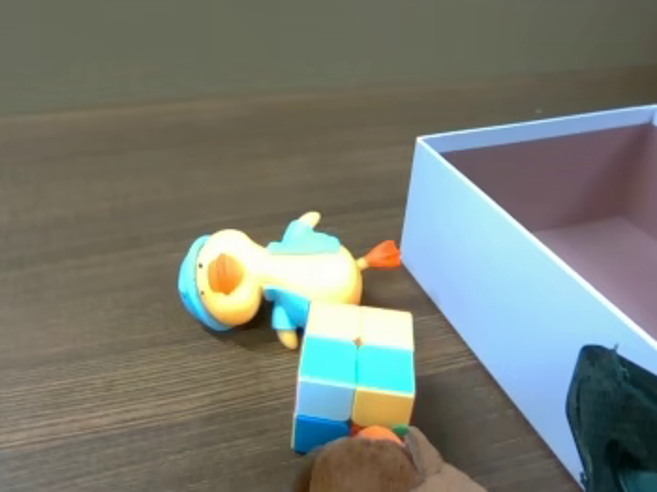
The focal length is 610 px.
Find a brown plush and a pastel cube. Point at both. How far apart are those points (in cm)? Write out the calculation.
Brown plush: at (389, 466), depth: about 20.5 cm
Pastel cube: at (350, 372), depth: about 25.8 cm
Gap across the image: about 1.5 cm
Depth gap = 25.8 - 20.5 = 5.3 cm
Distance = sqrt(gap across the image^2 + depth gap^2) = sqrt(1.5^2 + 5.3^2) = 5.5 cm
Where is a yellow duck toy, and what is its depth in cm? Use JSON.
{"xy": [250, 276], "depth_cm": 32.4}
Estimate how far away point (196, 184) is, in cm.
48.5
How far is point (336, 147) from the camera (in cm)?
54.6
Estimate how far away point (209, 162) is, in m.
0.52
